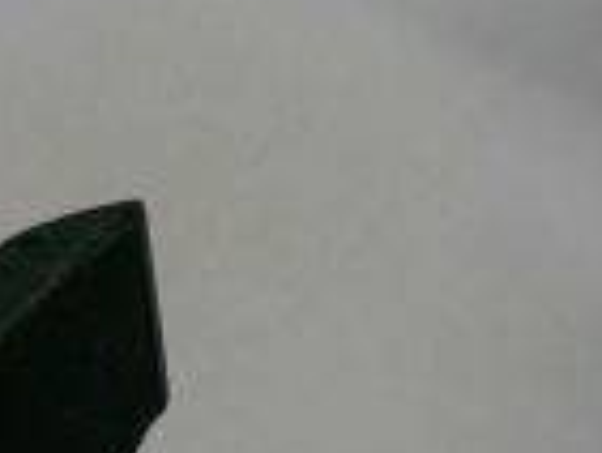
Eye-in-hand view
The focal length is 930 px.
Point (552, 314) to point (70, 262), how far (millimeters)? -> 126
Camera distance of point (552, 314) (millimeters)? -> 188
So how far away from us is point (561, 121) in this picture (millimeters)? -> 219
